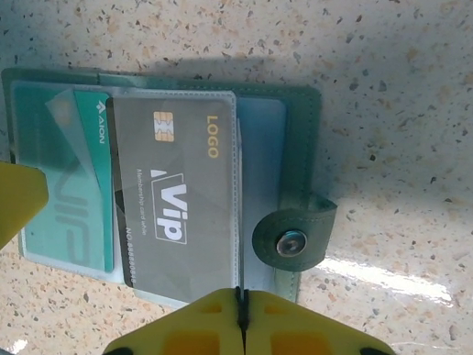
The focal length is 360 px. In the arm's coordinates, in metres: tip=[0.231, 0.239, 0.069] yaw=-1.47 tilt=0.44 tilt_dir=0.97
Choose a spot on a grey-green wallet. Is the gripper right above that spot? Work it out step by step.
Grey-green wallet: at (301, 127)
Where the gripper would land: (278, 258)
Gap right in the picture ≈ 0.004 m
Gap up in the picture ≈ 0.045 m
Picture right, in the arm's axes = (cos(yaw), sin(yaw)) = (cos(-1.47), sin(-1.47)) = (0.101, -0.995)
Picture up, in the arm's axes = (-sin(yaw), cos(yaw)) = (0.995, 0.101)
Move = gap right * picture right + gap up * picture up = 0.004 * (0.101, -0.995) + 0.045 * (0.995, 0.101) = (0.045, 0.001) m
Goal = tip + move = (0.231, 0.239) + (0.045, 0.001) = (0.276, 0.240) m
Length of the move = sqrt(0.045^2 + 0.001^2) = 0.045 m
Lined up (within 0.02 m)? 0.045 >= 0.02, so no
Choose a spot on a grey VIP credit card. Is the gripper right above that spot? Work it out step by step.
Grey VIP credit card: at (174, 191)
Where the gripper would land: (278, 258)
Gap right in the picture ≈ -0.043 m
Gap up in the picture ≈ 0.020 m
Picture right, in the arm's axes = (cos(yaw), sin(yaw)) = (cos(-1.47), sin(-1.47)) = (0.101, -0.995)
Picture up, in the arm's axes = (-sin(yaw), cos(yaw)) = (0.995, 0.101)
Move = gap right * picture right + gap up * picture up = -0.043 * (0.101, -0.995) + 0.020 * (0.995, 0.101) = (0.016, 0.045) m
Goal = tip + move = (0.231, 0.239) + (0.016, 0.045) = (0.247, 0.284) m
Length of the move = sqrt(0.016^2 + 0.045^2) = 0.048 m
Lined up (within 0.02 m)? 0.048 >= 0.02, so no
